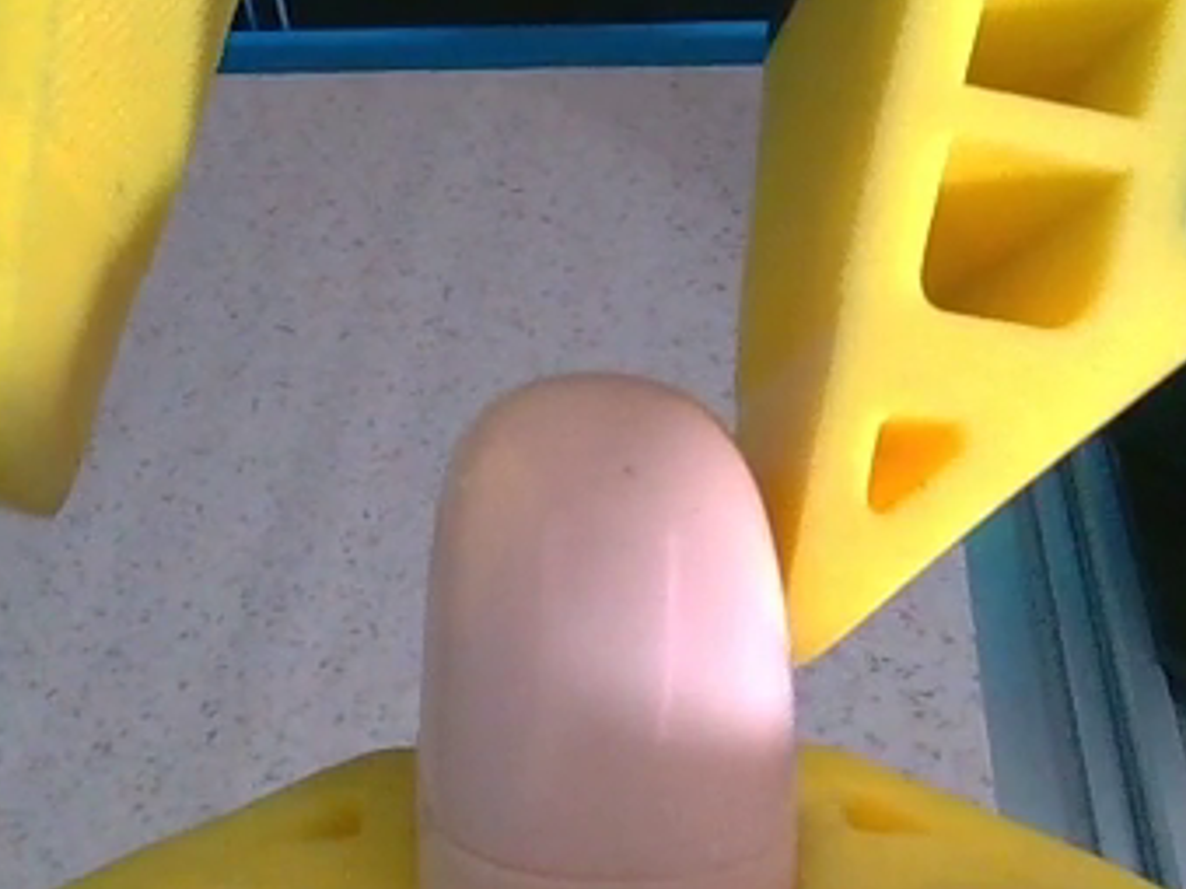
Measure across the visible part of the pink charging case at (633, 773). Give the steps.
Actual size ≈ 1.9 cm
Edge pixels: (418, 773), (795, 773)
Size in pixels = 795 - 418 = 377 px
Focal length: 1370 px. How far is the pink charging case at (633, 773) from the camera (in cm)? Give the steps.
Depth = focal length · actual size / size in pixels = 1370 · 1.9 / 377 = 6.9 cm
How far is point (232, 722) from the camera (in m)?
0.397
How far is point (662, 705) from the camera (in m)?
0.063
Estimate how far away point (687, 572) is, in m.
0.066
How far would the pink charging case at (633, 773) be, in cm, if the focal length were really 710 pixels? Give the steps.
Depth = focal length · actual size / size in pixels = 710 · 1.9 / 377 = 3.6 cm
